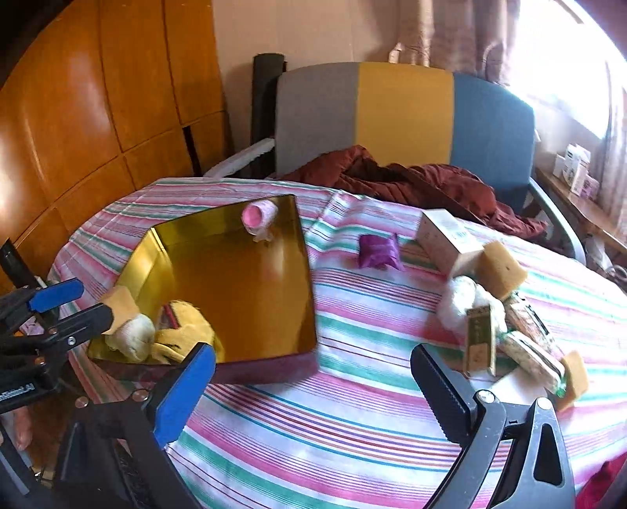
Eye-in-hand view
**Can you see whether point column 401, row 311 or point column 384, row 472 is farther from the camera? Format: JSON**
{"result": "point column 401, row 311"}

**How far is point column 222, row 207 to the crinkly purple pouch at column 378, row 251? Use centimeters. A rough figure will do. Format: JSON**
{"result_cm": 26}

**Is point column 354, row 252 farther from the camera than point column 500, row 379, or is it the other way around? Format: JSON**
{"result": "point column 354, row 252"}

